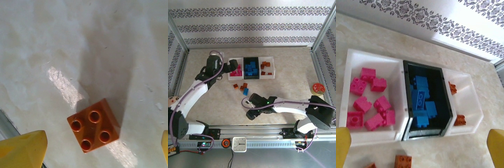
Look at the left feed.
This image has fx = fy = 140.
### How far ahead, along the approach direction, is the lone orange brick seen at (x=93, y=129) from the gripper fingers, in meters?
0.010 meters.

